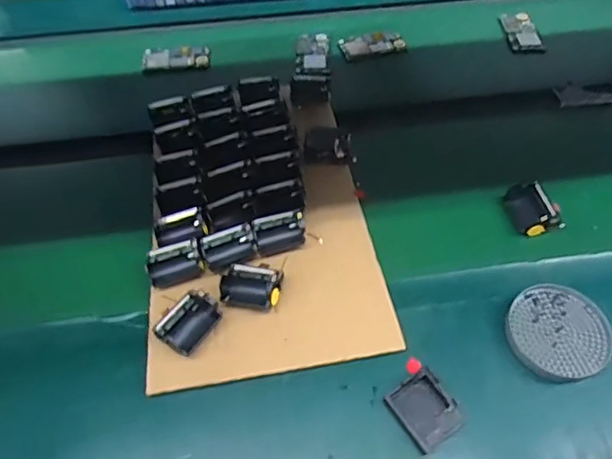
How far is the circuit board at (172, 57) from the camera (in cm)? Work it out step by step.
Edge pixels: (142, 59), (211, 56)
True size: about 12.9 cm
Apparent size = sqrt((211 - 142)^2 + (59 - 56)^2) = 69 px
Focal length: about 500 px
Distance from the camera = focal length * true size / apparent size = 500 * 12.9 / 69 = 93.5 cm
